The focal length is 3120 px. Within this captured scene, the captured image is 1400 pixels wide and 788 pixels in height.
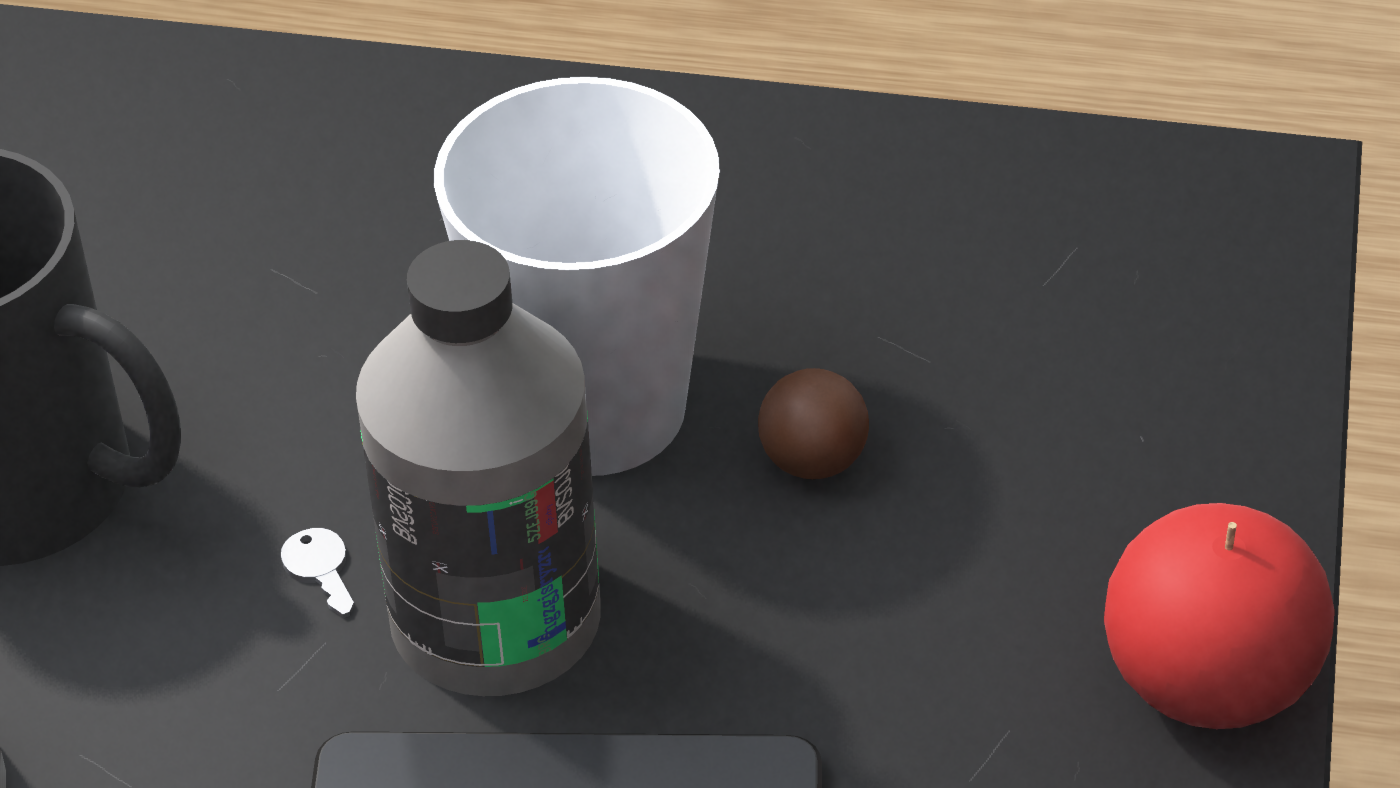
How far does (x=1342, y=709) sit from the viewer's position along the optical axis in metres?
1.754

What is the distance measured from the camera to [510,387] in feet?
3.005

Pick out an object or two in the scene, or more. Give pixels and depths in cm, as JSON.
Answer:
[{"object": "mug", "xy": [63, 379], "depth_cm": 99.7}, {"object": "ball", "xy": [813, 423], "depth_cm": 102.9}]

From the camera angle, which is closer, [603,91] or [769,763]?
[769,763]

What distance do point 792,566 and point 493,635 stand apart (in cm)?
11.2

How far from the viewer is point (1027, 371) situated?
1088 millimetres

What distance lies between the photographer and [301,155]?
3.854ft

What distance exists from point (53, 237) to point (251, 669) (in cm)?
15.6

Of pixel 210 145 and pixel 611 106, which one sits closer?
pixel 611 106

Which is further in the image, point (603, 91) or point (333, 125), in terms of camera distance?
point (333, 125)

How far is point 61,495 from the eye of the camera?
1025mm

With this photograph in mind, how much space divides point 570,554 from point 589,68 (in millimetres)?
297

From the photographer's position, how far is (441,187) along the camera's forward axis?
996mm

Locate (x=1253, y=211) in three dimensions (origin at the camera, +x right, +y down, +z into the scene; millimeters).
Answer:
(203, -67, 1142)

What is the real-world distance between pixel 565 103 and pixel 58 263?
0.177 m

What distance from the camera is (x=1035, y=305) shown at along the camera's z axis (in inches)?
43.72

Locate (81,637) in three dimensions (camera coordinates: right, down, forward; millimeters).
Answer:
(-201, 79, 1015)

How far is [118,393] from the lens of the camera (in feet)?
3.579
